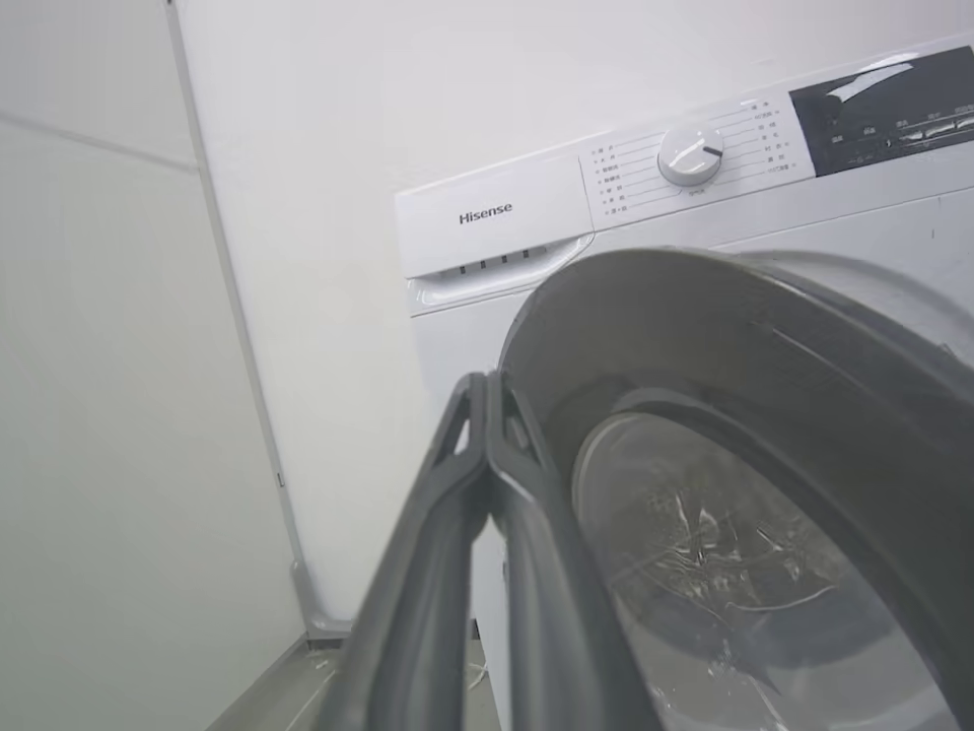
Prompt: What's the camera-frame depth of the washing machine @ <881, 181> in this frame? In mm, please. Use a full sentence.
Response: From where the picture was taken, the washing machine @ <881, 181> is about 420mm away.

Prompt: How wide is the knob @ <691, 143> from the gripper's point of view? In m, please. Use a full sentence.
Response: A gripper closing on the knob @ <691, 143> needs an opening of about 0.058m.

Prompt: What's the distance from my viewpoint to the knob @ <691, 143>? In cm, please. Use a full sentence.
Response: The knob @ <691, 143> is at a depth of 45.7cm.

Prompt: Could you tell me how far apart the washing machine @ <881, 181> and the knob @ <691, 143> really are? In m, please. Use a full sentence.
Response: Measured point to point, the washing machine @ <881, 181> and the knob @ <691, 143> are 0.165m apart.

